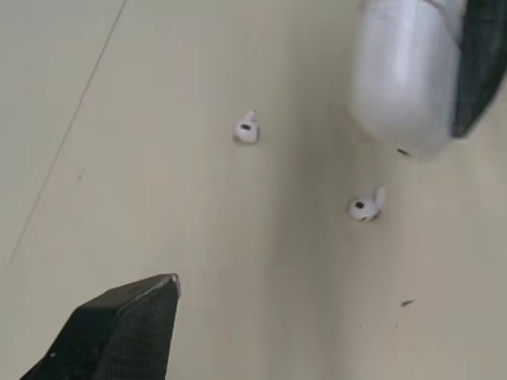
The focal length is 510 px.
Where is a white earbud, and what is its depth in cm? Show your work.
Pixel: (364, 208)
Opposite edges: (351, 215), (383, 199)
Apparent size = √((383 - 351)² + (215 - 199)²) = 36 px
Physical size ≈ 2.0 cm
Depth = focal length × physical size / apparent size = 510 × 2.0 / 36 = 28.3 cm
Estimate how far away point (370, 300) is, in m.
0.243
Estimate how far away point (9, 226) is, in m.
0.277
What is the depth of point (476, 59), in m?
0.116
